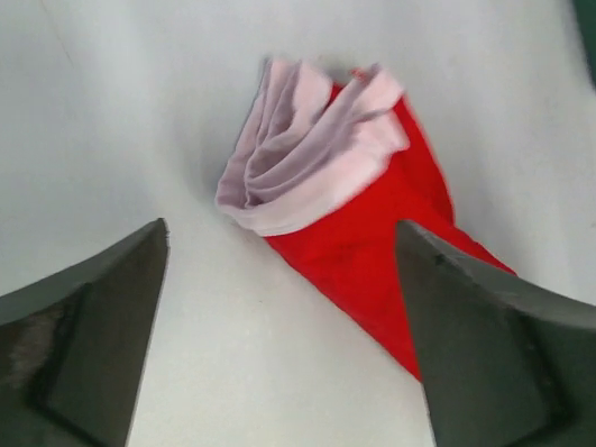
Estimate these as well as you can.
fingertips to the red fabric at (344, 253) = 0.087 m
